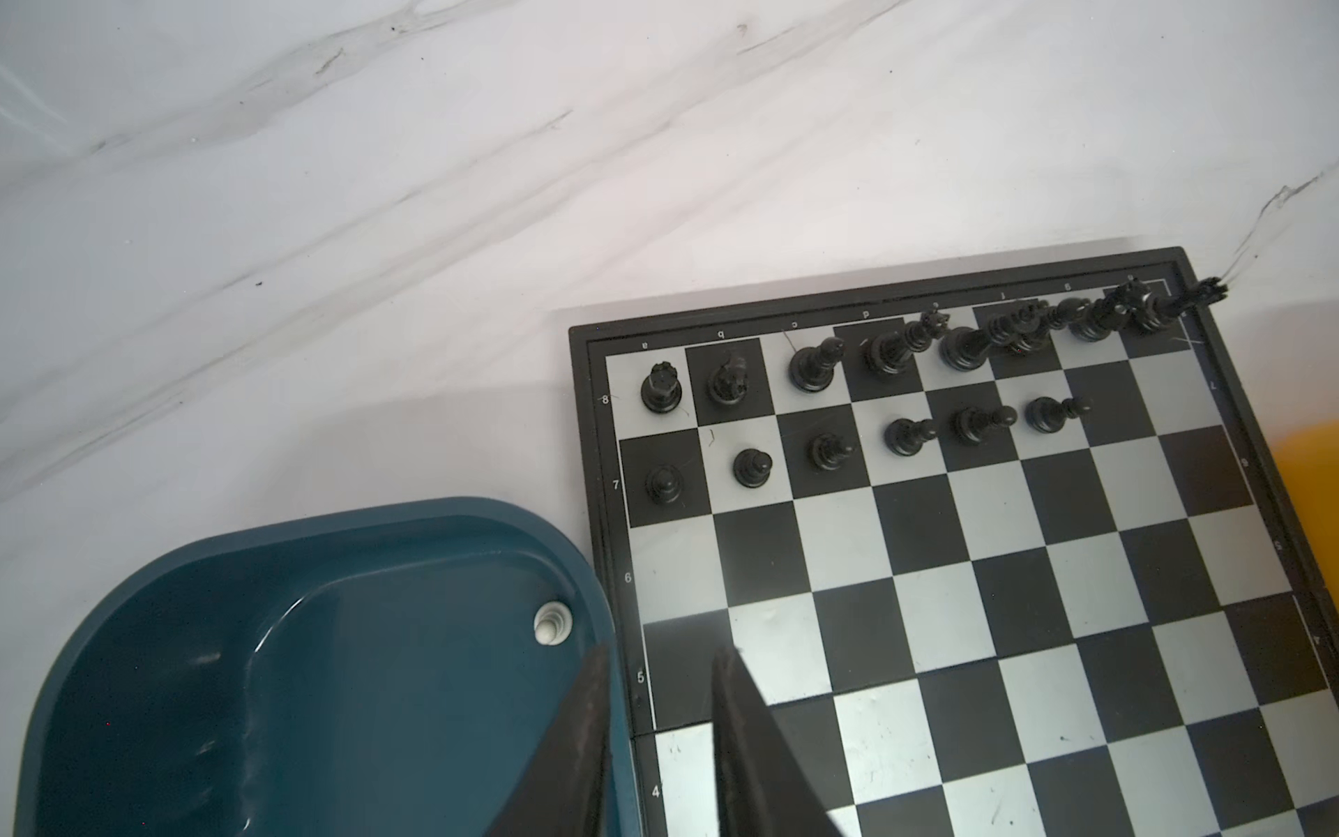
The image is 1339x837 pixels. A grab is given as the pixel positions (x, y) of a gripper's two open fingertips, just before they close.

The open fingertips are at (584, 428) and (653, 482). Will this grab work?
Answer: No

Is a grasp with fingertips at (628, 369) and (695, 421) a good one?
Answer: Yes

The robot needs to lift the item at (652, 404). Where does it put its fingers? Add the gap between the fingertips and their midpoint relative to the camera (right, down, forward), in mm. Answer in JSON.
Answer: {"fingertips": [[646, 428], [678, 358]], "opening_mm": 33, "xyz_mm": [0, -6, 204]}

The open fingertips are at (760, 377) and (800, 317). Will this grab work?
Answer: No

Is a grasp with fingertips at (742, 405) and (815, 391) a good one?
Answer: No

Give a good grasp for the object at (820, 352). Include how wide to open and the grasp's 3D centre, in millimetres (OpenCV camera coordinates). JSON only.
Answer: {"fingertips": [[765, 333], [855, 407]], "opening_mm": 49, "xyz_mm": [65, -15, 208]}

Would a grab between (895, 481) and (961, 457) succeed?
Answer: No

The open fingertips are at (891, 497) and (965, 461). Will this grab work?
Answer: No

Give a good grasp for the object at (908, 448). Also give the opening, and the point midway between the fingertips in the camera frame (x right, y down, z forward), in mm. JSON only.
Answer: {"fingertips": [[865, 453], [935, 412]], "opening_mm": 38, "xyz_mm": [105, 10, 207]}

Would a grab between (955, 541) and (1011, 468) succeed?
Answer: No

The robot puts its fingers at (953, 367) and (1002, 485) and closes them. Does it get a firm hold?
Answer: No

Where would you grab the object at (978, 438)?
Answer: [[963, 389], [992, 462]]

